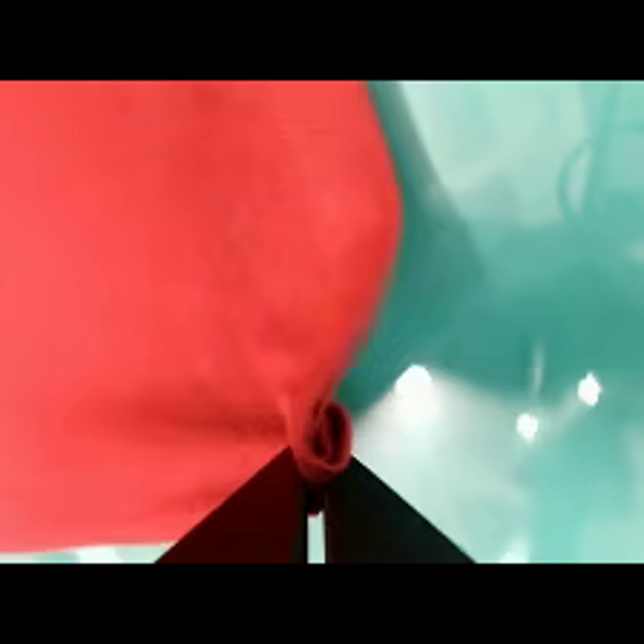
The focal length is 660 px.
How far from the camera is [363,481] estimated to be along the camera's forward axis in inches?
5.41

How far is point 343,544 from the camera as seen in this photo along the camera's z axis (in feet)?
0.388
